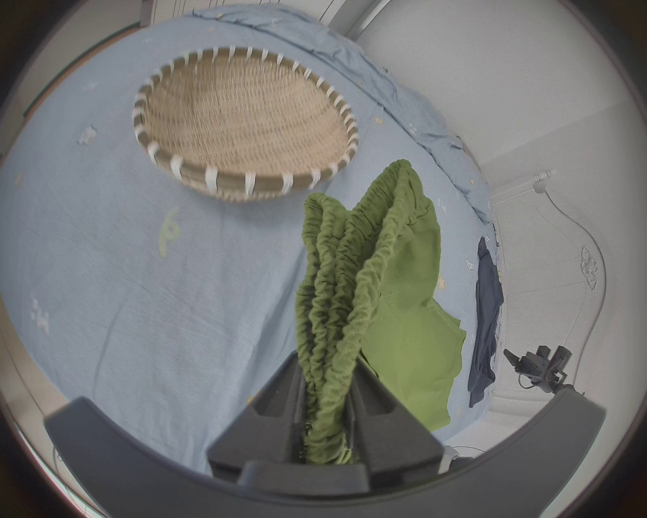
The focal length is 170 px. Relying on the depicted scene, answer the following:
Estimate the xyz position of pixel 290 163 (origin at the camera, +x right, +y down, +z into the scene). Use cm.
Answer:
(-4.4, -12.9, 21.4)

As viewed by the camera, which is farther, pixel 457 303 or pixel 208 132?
pixel 457 303

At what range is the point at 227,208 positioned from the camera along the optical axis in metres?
0.178

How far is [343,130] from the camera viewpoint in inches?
8.21

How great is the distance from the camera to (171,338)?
0.421ft

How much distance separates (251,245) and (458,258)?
1.791 feet

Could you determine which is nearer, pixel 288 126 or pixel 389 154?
pixel 288 126

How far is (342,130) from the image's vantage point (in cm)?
21.1

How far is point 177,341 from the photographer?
0.131 meters

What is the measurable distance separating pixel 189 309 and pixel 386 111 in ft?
2.230

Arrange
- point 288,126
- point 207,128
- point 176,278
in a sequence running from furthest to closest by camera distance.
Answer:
point 288,126, point 207,128, point 176,278

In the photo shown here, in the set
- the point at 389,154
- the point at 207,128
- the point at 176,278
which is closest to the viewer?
the point at 176,278

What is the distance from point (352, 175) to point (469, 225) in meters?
0.600

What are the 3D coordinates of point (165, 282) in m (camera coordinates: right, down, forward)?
(-0.158, 0.024, 0.136)

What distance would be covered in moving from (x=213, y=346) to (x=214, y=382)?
4.1cm

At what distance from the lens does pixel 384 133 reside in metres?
0.380

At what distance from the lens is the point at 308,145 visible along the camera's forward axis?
227 mm

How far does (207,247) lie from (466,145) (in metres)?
1.957

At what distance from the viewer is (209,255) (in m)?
0.162

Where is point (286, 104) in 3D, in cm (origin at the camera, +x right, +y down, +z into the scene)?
(-6.1, -25.5, 22.4)

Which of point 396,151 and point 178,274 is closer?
point 178,274

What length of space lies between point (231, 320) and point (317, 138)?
26.7 centimetres

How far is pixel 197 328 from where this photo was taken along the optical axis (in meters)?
0.143
